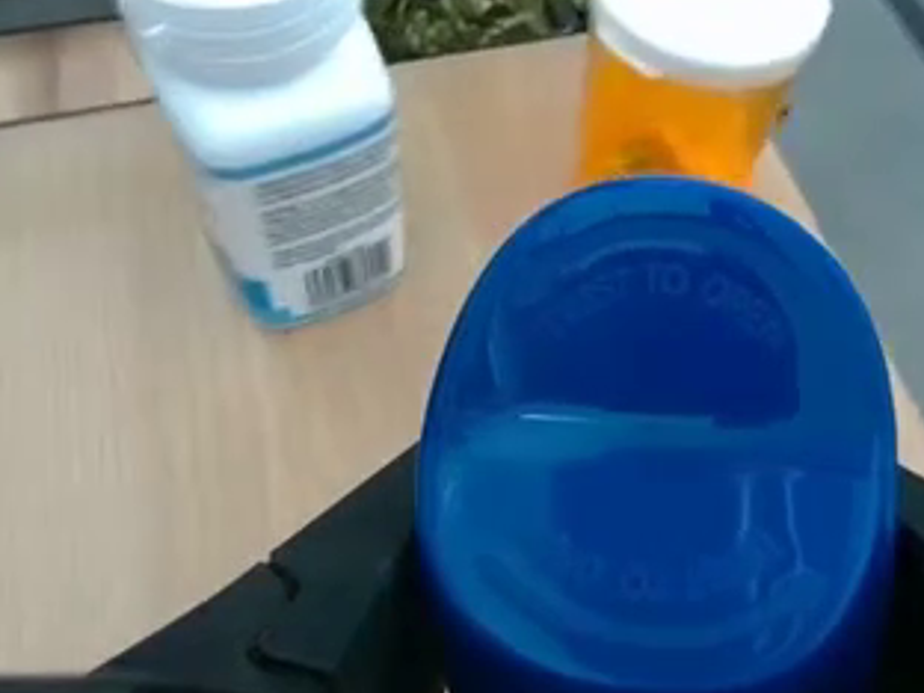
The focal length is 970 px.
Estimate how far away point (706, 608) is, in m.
0.073
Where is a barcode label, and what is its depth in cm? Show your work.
Pixel: (356, 270)
Edges: (306, 294), (388, 253)
Span in the image = √((388 − 306)² + (294 − 253)²) = 92 px
Physical span ≈ 1.9 cm
Distance from the camera = focal length × physical span / span in the image = 970 × 1.9 / 92 = 20.0 cm
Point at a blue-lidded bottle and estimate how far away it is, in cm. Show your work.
Pixel: (658, 478)
Edges: (419, 507), (892, 507)
Span in the image = 892 − 419 = 473 px
Physical span ≈ 3.8 cm
Distance from the camera = focal length × physical span / span in the image = 970 × 3.8 / 473 = 7.8 cm
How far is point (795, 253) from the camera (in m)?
0.088
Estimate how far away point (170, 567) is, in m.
0.182
